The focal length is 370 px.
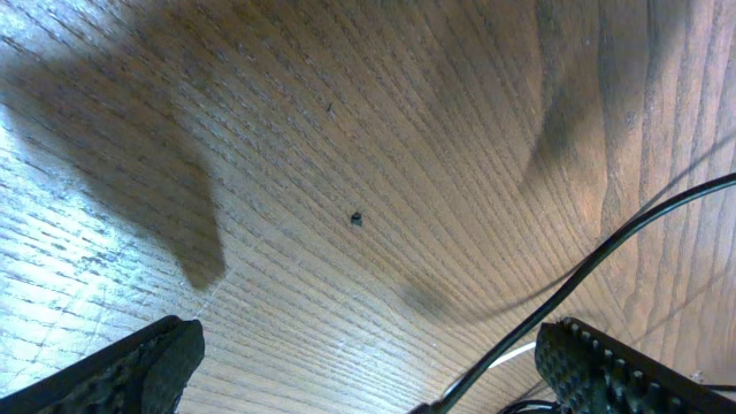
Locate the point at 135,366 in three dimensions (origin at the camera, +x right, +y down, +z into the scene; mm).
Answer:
(-48, 32, 76)

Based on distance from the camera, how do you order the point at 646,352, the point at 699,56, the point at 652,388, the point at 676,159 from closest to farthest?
the point at 652,388 < the point at 699,56 < the point at 676,159 < the point at 646,352

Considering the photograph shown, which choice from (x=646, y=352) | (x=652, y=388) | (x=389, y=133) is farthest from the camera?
(x=646, y=352)

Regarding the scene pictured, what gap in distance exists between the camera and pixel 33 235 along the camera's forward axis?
0.08 m

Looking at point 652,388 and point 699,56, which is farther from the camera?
point 699,56

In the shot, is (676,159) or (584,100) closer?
(584,100)

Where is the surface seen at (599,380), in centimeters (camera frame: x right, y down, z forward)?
(4.7, 3.6, 7.7)

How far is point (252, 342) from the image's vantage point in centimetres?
12.5

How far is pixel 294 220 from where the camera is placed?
10.2 cm

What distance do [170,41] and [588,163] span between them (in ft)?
0.43

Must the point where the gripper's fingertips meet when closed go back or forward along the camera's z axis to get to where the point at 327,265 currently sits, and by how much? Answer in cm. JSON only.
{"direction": "forward", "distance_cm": 2.1}

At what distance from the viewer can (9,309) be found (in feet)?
0.29

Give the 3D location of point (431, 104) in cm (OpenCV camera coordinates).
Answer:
(1.6, -2.6, 9.5)

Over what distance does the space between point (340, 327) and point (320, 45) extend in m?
0.10

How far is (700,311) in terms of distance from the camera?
28.1 cm

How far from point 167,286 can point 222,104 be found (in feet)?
0.18

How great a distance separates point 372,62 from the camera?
84mm

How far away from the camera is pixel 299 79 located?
3.16 inches

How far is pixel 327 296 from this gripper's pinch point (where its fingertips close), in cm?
3.2

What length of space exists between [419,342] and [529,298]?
57 mm

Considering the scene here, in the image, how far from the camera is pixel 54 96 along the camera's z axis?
0.220 ft

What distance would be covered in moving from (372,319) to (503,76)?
0.09 m

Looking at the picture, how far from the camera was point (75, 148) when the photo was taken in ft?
0.24

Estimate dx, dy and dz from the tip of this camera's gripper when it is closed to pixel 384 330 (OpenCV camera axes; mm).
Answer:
(7, 15, 53)

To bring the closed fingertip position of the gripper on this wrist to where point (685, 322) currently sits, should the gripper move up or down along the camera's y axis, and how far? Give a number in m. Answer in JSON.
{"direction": "down", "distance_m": 0.056}

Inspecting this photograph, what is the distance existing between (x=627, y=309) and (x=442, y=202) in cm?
18.6

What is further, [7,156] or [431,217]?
[431,217]
